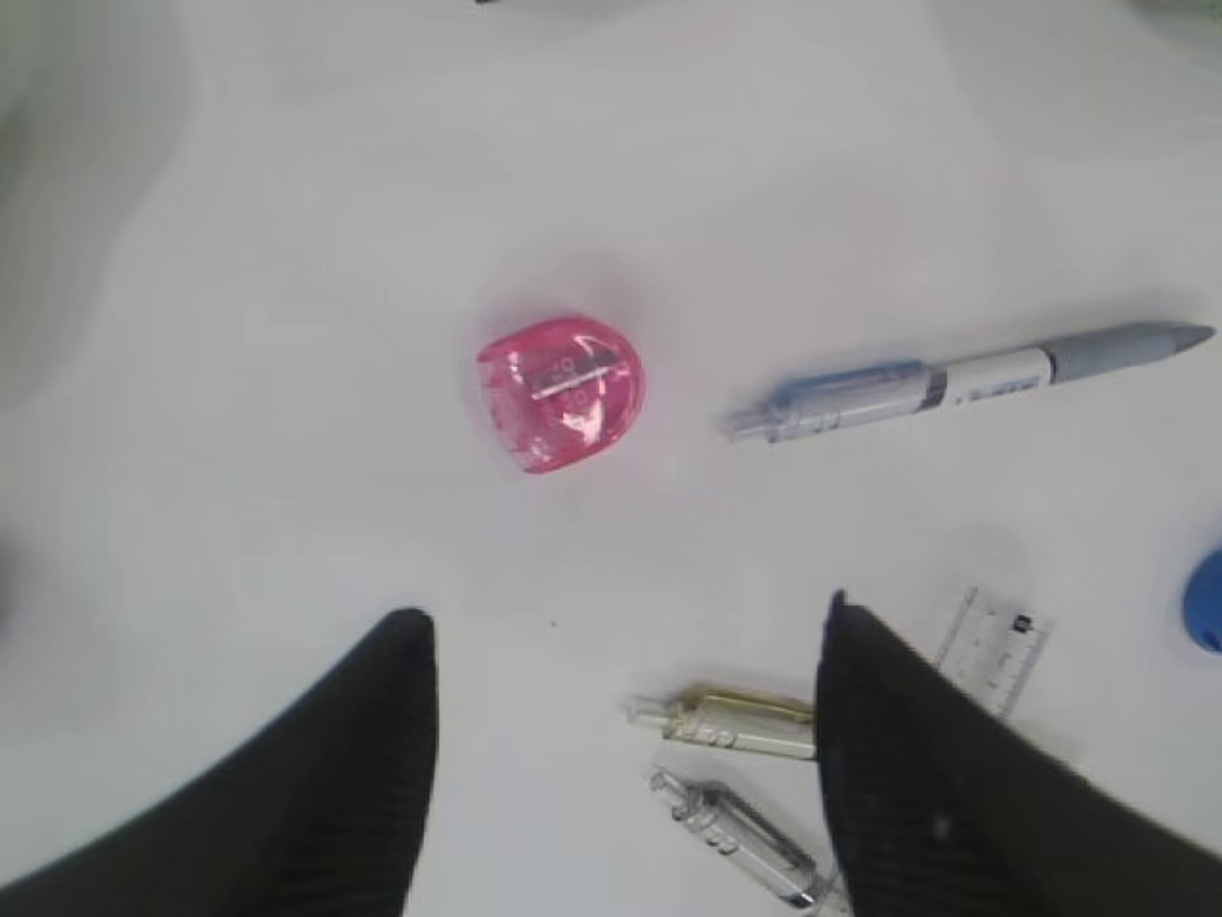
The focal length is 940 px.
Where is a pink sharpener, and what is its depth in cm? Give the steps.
Position in the image: (562, 383)
Edges: (493, 417), (639, 359)
Size in the image = sqrt((639 - 493)^2 + (417 - 359)^2) = 157 px
Physical size: about 4.0 cm
Distance from the camera = focal length * physical size / size in the image = 940 * 4.0 / 157 = 23.9 cm
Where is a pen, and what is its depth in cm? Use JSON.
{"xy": [888, 390], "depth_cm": 25.9}
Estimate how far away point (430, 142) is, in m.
0.24
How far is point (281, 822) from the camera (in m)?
0.07
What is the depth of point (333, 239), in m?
0.24
